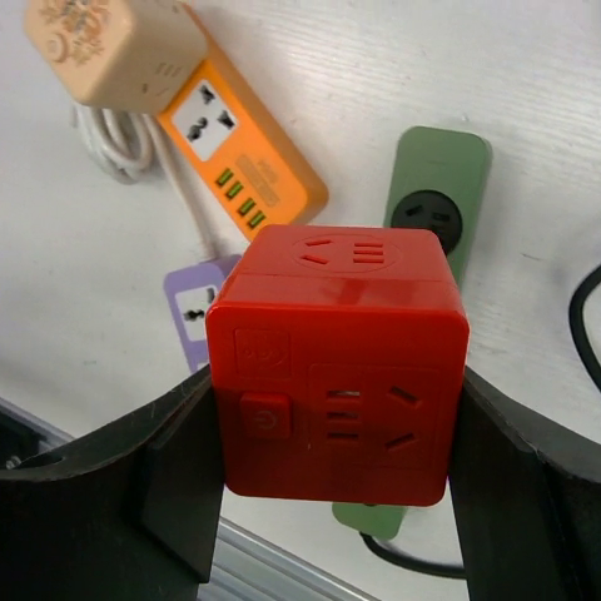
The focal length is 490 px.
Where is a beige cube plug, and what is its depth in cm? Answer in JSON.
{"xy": [124, 55], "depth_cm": 22.6}
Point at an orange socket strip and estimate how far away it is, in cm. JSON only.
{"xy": [215, 119], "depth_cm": 27.8}
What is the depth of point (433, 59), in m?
0.258
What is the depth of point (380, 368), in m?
0.112
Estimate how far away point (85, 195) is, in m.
0.363
